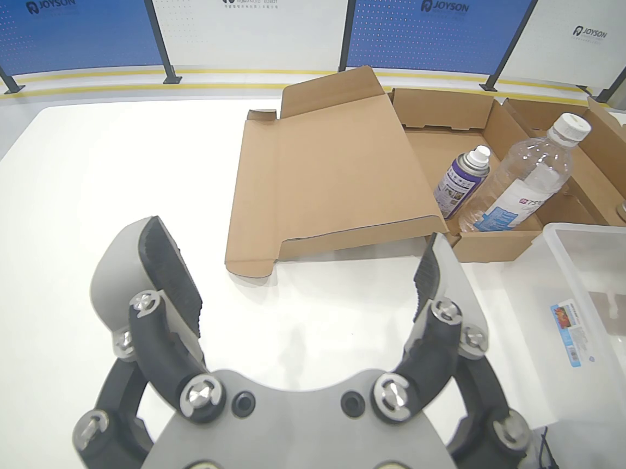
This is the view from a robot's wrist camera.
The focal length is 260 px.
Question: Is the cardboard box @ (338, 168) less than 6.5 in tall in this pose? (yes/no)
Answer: yes

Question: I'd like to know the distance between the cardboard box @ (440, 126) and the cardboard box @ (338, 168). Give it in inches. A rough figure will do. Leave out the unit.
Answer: 11

